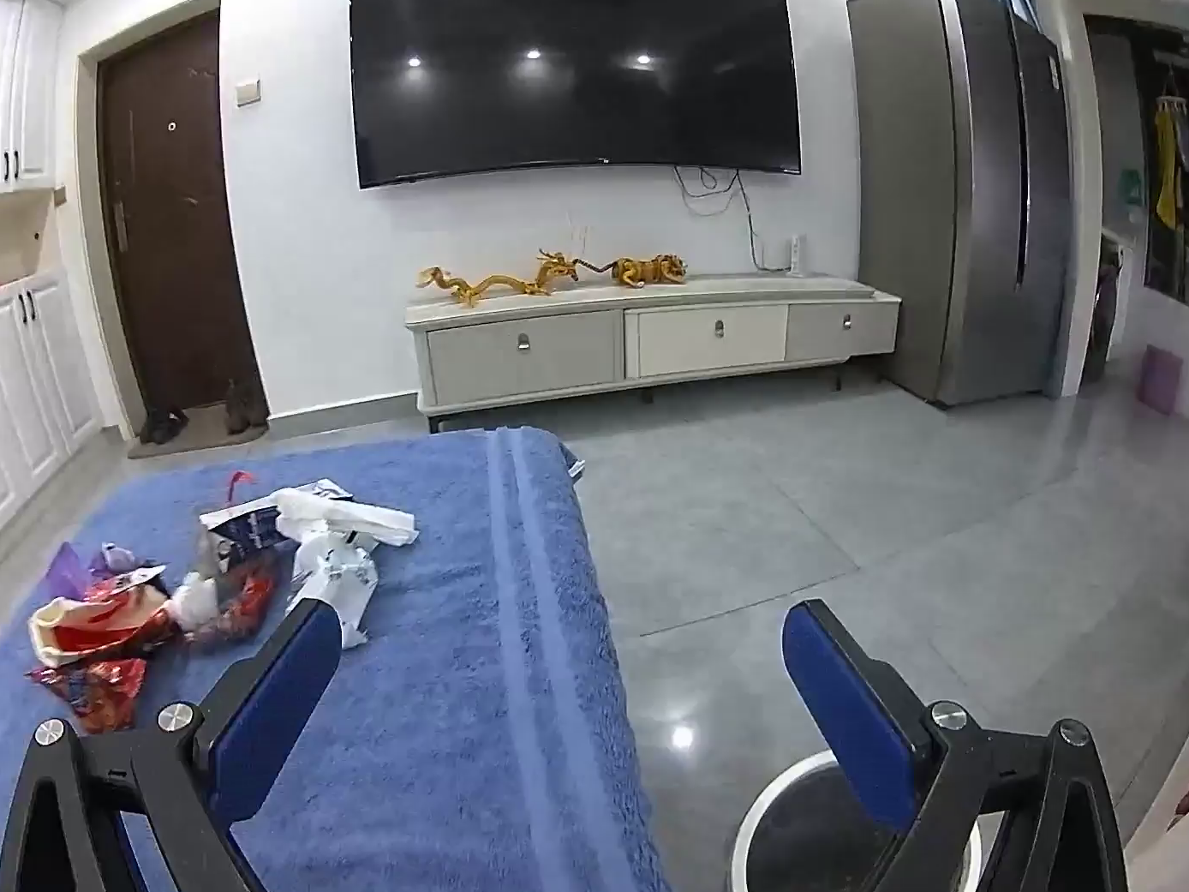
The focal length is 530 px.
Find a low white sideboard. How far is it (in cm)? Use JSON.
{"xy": [582, 337], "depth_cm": 154.5}
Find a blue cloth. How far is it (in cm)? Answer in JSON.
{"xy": [454, 809], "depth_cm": 20.7}
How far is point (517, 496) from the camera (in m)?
0.453
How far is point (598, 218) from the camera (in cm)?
166.4
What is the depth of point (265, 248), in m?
1.453
